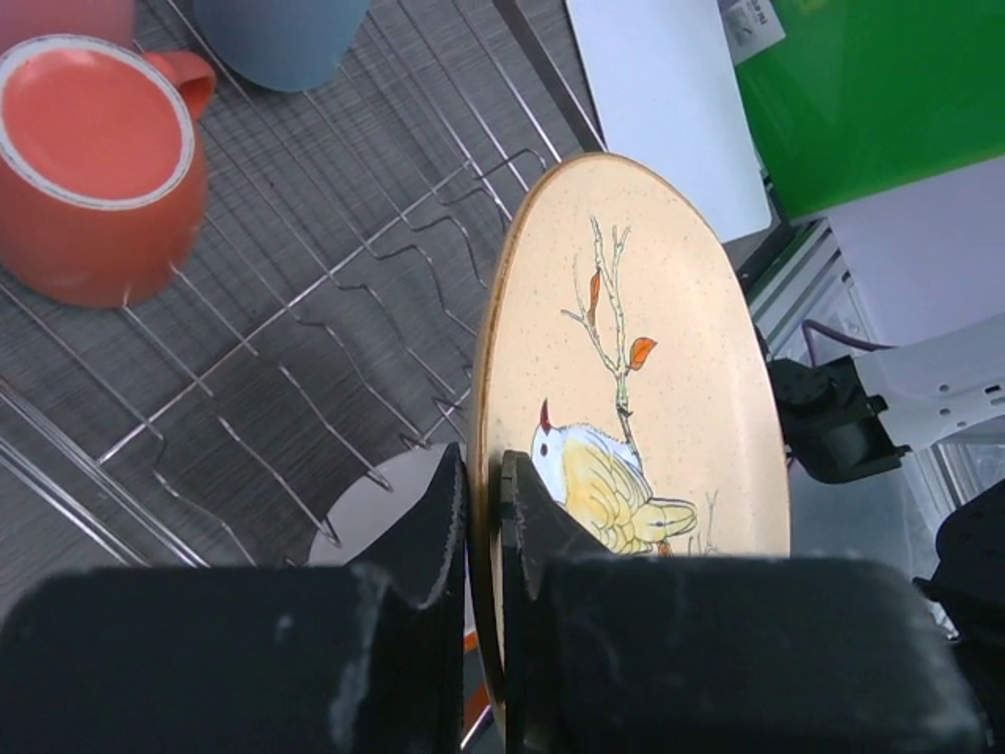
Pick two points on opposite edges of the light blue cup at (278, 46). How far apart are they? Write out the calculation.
Physical size ≈ 7.1 cm
Endpoints: (211, 46), (349, 46)
Apparent size = 349 − 211 = 138 px
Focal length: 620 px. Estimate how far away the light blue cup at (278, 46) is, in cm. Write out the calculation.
Depth = focal length × physical size / apparent size = 620 × 7.1 / 138 = 31.9 cm
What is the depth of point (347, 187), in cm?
37.9
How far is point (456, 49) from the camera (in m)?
0.432
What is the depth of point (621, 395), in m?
0.206
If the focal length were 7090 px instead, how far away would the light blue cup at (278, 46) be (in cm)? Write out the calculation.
Depth = focal length × physical size / apparent size = 7090 × 7.1 / 138 = 364.8 cm
